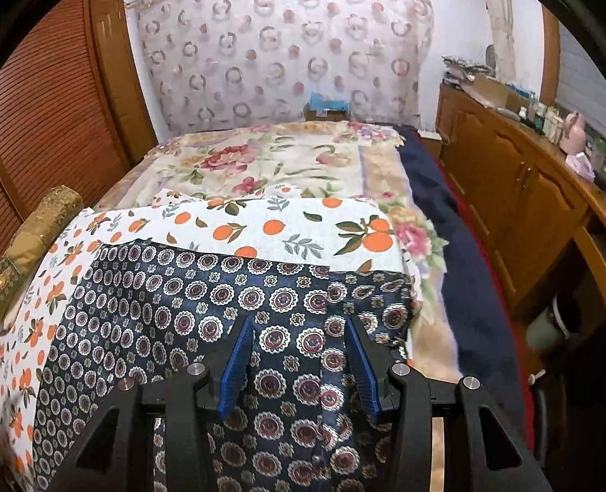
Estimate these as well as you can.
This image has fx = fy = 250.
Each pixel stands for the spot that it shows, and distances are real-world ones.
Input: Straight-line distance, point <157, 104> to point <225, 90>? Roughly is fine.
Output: 59 cm
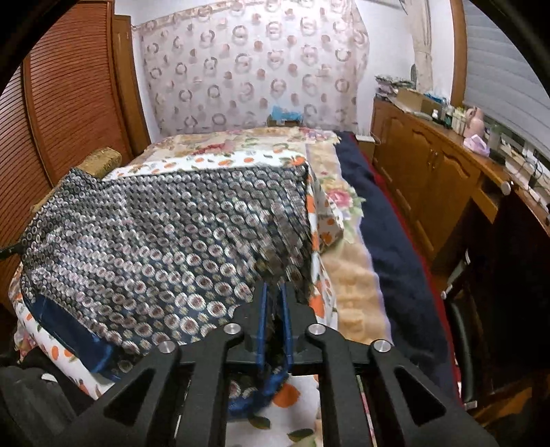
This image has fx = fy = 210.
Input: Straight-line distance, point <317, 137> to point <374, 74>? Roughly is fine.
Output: 105 cm
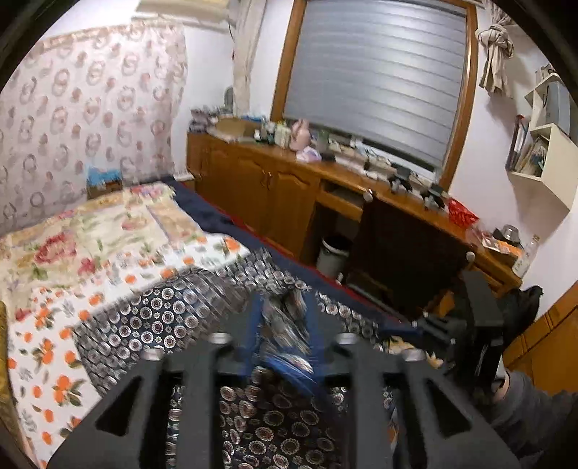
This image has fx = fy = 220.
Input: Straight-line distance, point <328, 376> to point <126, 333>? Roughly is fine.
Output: 28 cm
